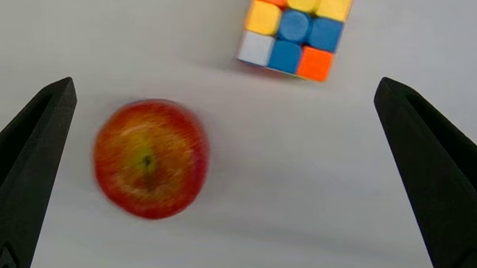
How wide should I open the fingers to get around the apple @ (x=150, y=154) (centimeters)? ~7.6 cm
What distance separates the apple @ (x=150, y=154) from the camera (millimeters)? ~255 mm
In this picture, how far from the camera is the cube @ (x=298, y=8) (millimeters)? ~247 mm
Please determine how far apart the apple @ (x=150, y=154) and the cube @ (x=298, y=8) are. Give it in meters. ~0.132 m
